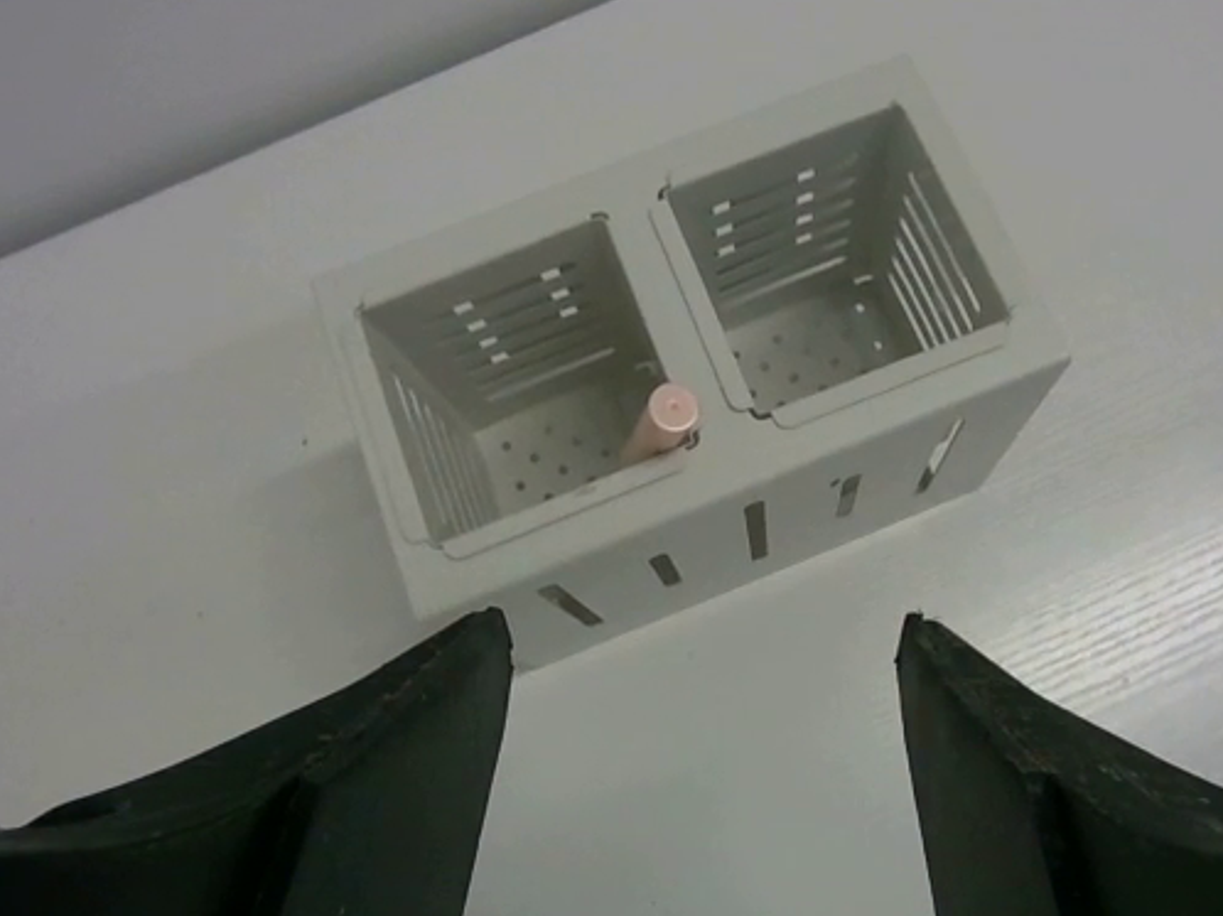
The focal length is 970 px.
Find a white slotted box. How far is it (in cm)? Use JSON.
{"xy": [804, 261], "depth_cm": 34.7}
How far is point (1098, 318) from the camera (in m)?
0.397
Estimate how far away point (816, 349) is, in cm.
37.1
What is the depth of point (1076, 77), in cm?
42.6
